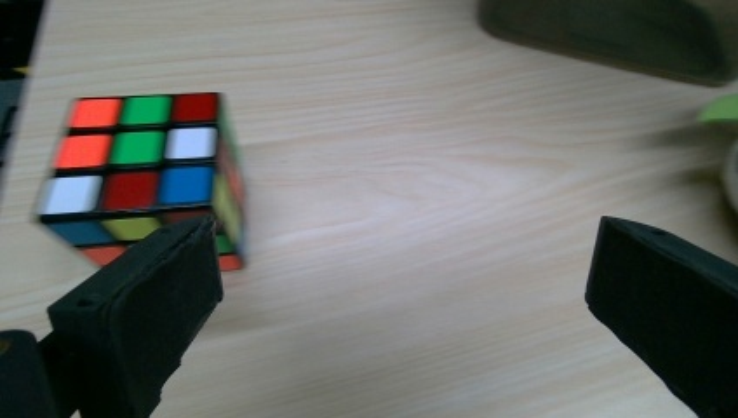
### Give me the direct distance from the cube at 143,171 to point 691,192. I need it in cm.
28.5cm.

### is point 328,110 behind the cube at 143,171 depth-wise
Yes.

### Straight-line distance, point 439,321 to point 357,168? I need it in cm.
9.2cm.

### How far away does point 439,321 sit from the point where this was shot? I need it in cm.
17.0cm.

